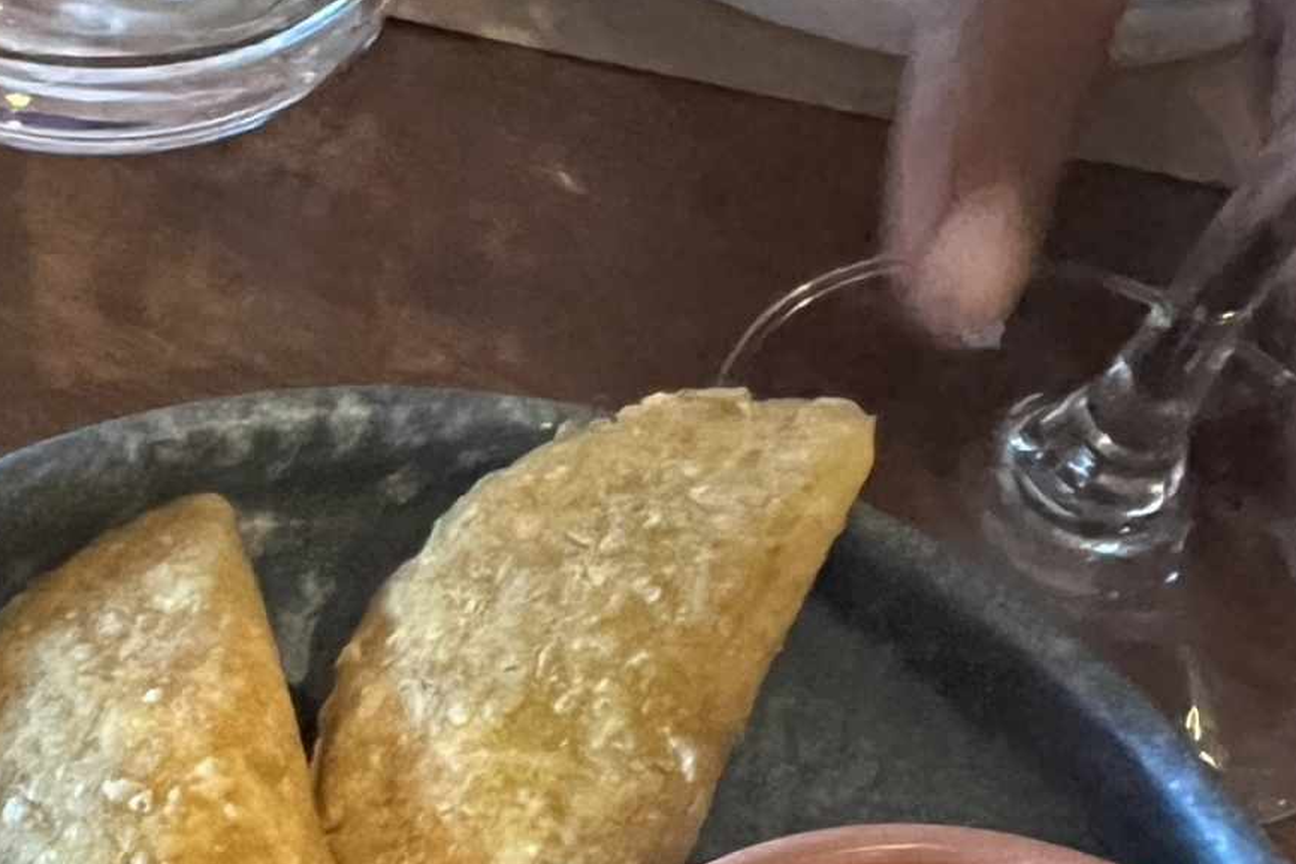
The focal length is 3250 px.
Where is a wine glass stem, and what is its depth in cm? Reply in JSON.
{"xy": [1123, 431], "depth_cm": 46.0}
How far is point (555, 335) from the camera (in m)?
0.450
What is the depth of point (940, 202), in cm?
42.2
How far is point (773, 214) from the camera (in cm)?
47.1
